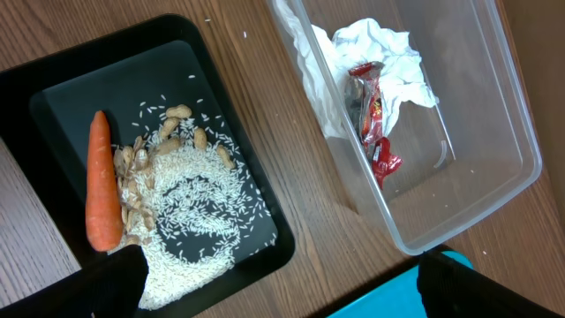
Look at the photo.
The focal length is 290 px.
fingertips to the black tray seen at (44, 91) along approach axis: 8.0 inches
the carrot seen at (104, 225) distance from viewpoint: 10.5 inches
the carrot left or right of hand: Left
